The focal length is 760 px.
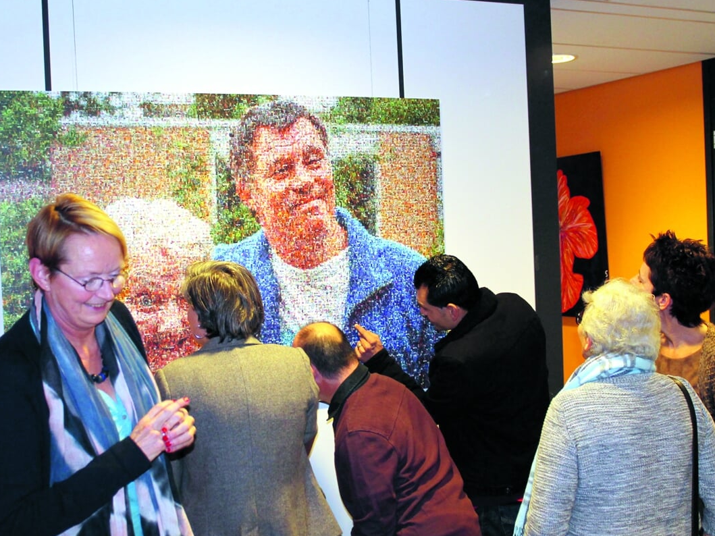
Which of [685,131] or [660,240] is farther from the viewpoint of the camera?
[685,131]

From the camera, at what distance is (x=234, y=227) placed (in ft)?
8.81

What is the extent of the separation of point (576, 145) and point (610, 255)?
886 millimetres

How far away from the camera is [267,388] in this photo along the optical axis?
6.57 feet

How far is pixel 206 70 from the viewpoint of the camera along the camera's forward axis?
8.92 feet

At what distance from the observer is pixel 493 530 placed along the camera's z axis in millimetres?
2623

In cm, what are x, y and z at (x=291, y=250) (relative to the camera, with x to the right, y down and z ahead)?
(-25, -6, 278)

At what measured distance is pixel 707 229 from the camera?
4.93 m

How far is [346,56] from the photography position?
2.94 metres

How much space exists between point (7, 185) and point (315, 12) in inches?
51.5

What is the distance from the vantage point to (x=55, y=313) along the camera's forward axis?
1586 mm

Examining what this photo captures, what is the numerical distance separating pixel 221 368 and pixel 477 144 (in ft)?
5.49

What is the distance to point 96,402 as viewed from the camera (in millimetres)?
1582

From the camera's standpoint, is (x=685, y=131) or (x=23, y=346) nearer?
(x=23, y=346)

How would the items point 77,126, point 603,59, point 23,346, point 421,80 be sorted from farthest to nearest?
point 603,59 → point 421,80 → point 77,126 → point 23,346

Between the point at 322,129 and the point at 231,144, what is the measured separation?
358 mm

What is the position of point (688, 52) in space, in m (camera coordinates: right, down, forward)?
(1.99, -1.30, 4.68)

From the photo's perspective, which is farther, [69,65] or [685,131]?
[685,131]

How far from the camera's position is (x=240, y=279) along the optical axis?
2122 mm

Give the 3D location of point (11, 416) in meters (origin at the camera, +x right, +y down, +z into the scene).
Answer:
(-0.67, 0.29, 1.42)

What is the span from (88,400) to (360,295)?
146 cm

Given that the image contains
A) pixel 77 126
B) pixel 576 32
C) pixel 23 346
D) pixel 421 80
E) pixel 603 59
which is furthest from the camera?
pixel 603 59

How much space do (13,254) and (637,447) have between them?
1913 millimetres
